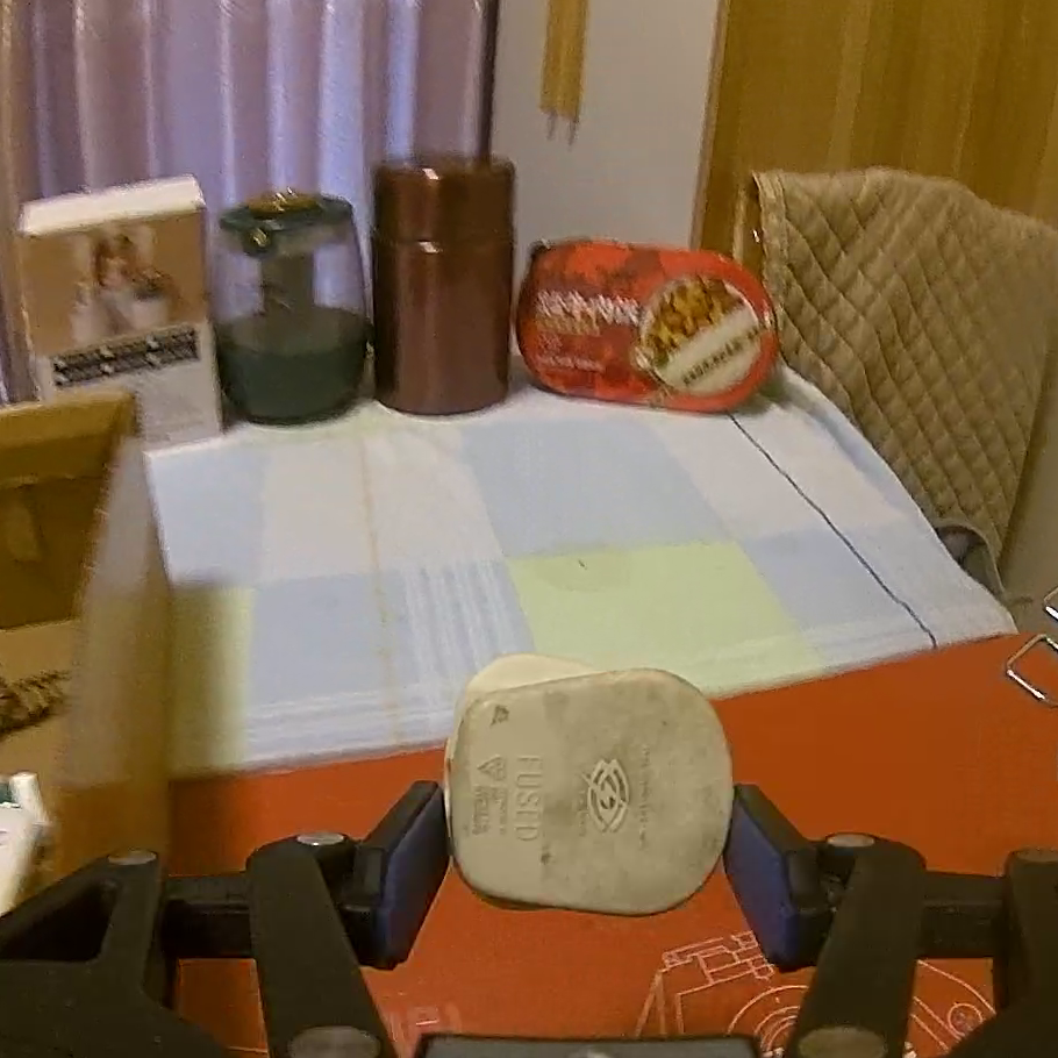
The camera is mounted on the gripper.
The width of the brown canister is 11 centimeters.
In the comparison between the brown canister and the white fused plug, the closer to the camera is the white fused plug.
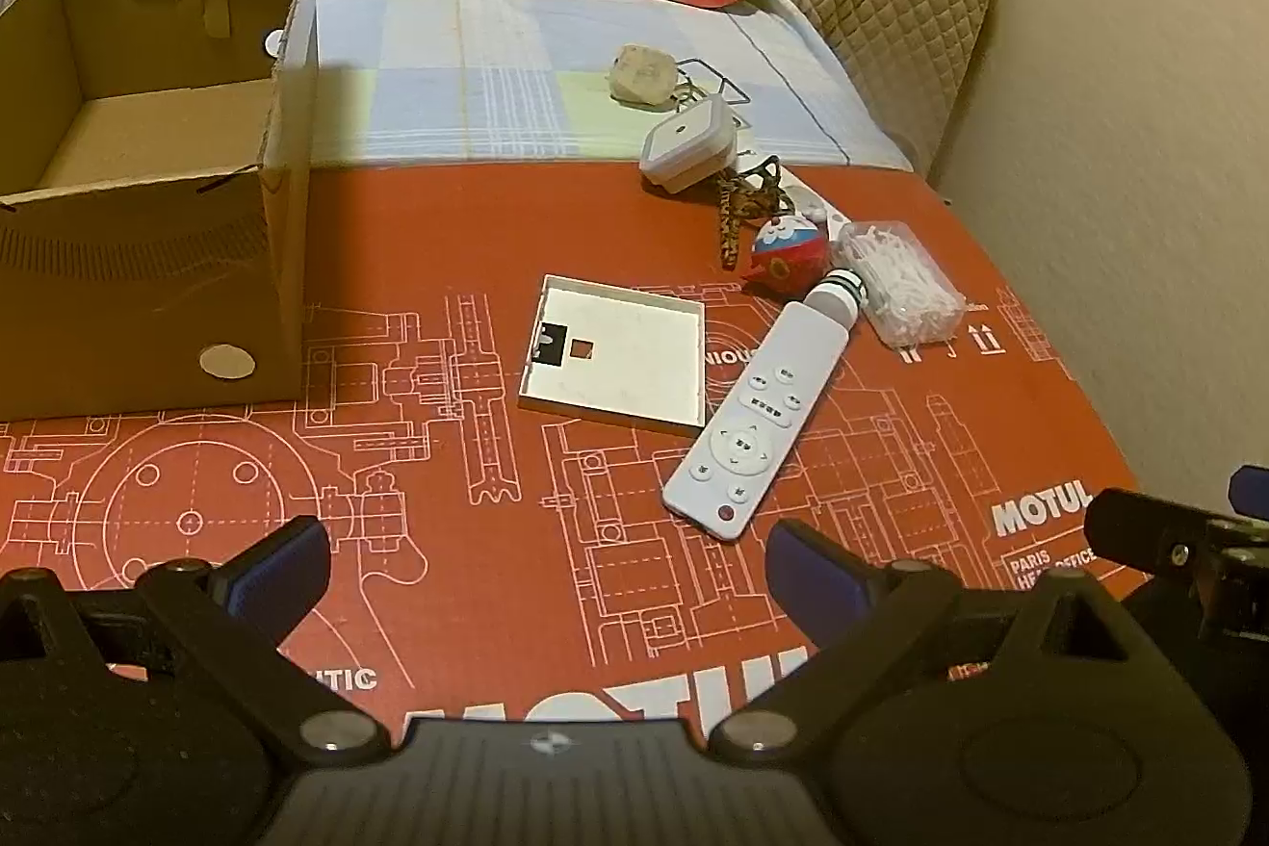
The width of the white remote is 4 centimeters.
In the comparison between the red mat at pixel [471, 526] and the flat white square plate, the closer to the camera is the red mat.
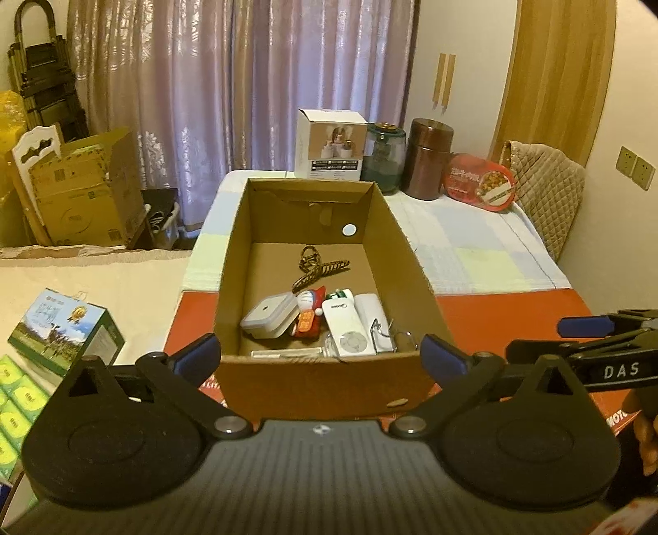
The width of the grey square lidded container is 7 centimeters.
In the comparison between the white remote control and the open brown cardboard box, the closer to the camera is the open brown cardboard box.
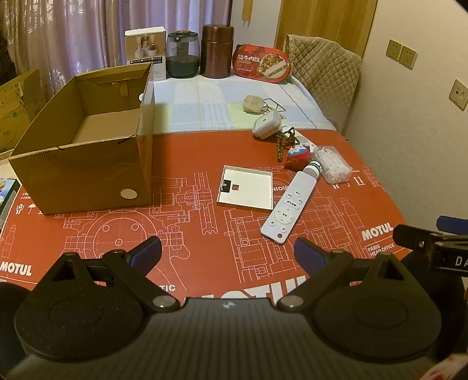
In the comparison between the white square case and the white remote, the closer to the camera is the white remote.
